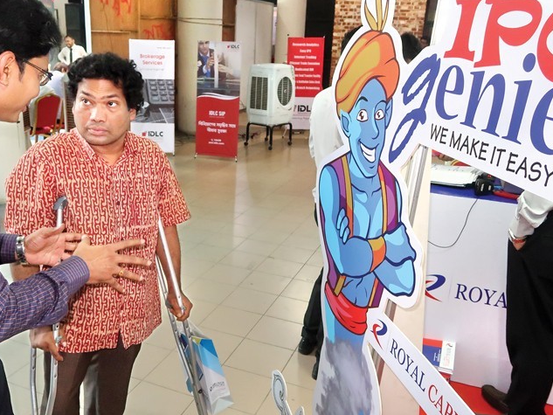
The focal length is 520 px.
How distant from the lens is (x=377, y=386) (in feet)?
4.39

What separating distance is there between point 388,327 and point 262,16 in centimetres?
1155

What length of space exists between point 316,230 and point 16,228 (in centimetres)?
362

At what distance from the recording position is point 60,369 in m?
1.69

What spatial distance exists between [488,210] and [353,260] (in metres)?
1.34

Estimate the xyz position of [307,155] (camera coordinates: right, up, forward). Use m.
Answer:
(0.49, 0.82, 8.35)

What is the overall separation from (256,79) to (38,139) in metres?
3.46

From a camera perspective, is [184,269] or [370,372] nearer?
[370,372]

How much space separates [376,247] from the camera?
1319 mm

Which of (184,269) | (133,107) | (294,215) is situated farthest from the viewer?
(294,215)

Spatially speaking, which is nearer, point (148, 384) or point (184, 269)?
point (148, 384)

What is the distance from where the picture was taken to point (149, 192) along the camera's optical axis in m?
1.77

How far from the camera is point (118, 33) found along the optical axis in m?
7.81

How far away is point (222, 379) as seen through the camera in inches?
70.8

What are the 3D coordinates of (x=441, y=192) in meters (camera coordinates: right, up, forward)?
(0.79, 0.07, 2.60)

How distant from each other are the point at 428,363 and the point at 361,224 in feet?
1.32

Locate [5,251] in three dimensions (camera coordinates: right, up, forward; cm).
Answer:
(-76, -12, 140)

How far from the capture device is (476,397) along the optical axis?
2.68m

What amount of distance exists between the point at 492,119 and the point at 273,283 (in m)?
2.98

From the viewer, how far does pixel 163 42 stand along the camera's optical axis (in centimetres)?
669

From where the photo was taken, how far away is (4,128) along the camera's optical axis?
4636mm

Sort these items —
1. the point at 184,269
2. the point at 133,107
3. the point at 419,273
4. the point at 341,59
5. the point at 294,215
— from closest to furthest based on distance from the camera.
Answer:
the point at 419,273, the point at 341,59, the point at 133,107, the point at 184,269, the point at 294,215
